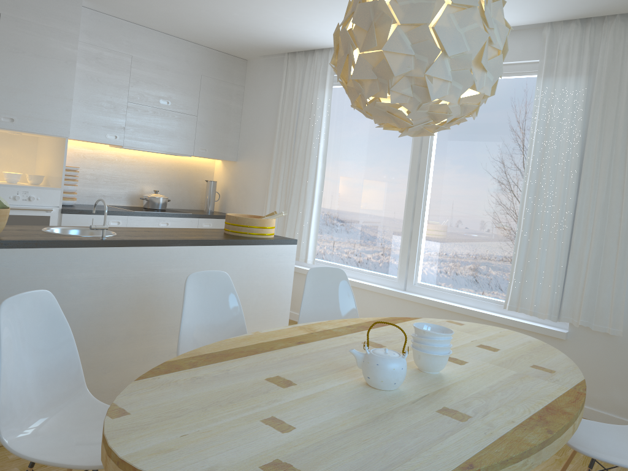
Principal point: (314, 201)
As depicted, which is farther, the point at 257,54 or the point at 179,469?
the point at 257,54

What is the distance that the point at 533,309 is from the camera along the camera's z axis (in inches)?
149

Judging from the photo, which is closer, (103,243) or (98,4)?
(103,243)

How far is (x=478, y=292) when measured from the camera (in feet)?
14.1

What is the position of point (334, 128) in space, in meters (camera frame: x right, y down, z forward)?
(0.20, -0.72, 5.37)

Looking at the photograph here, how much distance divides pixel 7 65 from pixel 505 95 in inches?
151

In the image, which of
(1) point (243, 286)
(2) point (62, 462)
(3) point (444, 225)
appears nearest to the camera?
(2) point (62, 462)

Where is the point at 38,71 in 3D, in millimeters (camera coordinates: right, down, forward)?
(-2185, -1029, 4302)

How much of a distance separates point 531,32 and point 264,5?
2.02 meters

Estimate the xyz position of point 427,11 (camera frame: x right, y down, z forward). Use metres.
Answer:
(0.36, -0.60, 1.73)

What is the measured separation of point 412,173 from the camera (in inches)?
186

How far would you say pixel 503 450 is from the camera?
141 cm

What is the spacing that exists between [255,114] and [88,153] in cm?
178

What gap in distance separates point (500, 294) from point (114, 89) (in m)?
3.80

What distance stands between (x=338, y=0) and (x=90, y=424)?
314 cm

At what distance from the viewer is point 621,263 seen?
3504mm

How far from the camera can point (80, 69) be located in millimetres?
4744

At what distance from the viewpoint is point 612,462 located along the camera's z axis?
6.51ft

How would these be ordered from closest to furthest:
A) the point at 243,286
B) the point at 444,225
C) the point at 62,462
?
1. the point at 62,462
2. the point at 243,286
3. the point at 444,225

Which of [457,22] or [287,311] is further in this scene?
[287,311]

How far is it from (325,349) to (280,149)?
12.1ft

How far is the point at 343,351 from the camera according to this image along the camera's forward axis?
2138 millimetres

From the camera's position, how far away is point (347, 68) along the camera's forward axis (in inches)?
77.2
